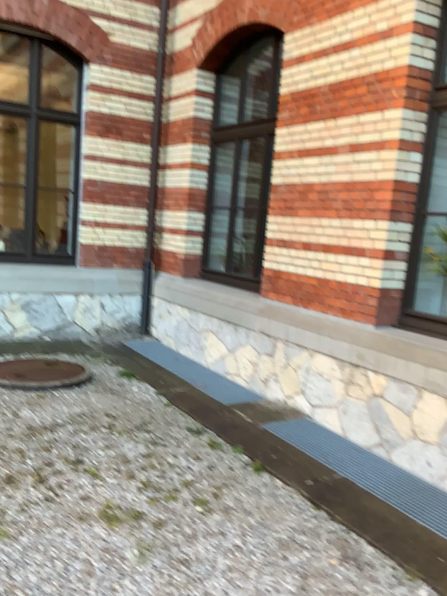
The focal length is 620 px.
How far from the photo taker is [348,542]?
3217mm

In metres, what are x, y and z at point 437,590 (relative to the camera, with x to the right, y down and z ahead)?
(0.99, 1.35, 2.81)

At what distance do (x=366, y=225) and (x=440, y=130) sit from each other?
87 centimetres

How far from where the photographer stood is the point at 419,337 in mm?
4306

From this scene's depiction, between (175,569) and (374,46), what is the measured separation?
3.81 meters

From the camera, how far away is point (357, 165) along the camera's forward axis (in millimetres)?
4800

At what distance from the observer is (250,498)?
3.63 m

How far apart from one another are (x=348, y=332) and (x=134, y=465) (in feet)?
6.17

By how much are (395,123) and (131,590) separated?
352cm

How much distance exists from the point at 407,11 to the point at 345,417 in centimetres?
294

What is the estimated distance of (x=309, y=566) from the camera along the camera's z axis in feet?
9.65

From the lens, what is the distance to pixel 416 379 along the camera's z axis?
4.16 meters

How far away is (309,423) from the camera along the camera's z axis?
4920mm

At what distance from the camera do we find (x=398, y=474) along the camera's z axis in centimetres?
402

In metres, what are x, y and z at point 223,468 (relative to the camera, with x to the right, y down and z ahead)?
(0.00, 1.12, 4.04)

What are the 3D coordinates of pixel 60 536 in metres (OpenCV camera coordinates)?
(-0.80, 1.17, 3.02)

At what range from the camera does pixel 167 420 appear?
16.2 ft
